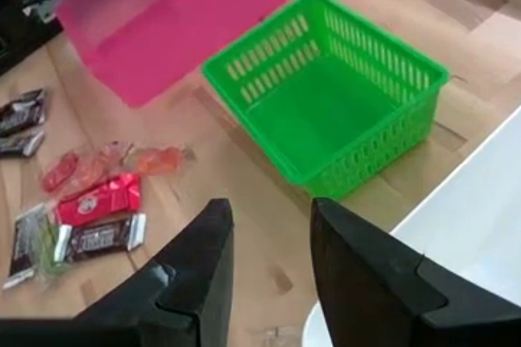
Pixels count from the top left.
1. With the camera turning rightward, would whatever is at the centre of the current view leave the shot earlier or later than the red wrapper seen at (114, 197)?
later
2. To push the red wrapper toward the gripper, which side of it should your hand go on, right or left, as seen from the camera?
left
